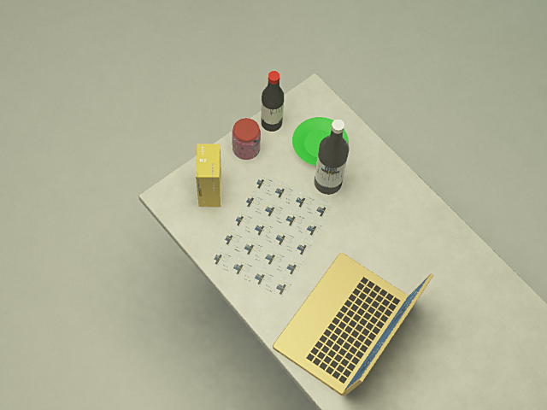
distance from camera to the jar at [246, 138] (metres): 2.40
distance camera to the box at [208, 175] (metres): 2.28
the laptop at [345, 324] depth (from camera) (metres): 2.29
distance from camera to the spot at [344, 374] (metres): 2.23
